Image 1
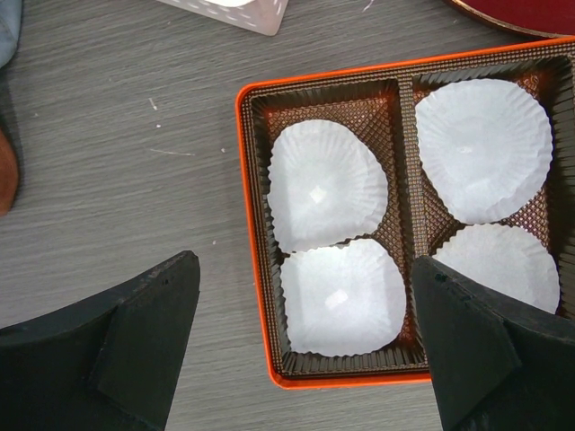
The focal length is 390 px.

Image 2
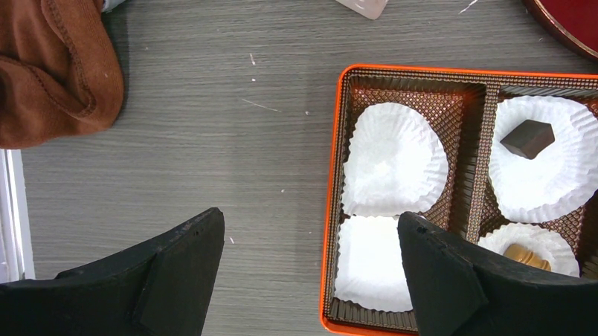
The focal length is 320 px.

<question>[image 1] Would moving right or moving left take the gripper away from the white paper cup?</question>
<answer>left</answer>
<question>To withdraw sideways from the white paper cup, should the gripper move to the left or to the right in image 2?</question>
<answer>left</answer>
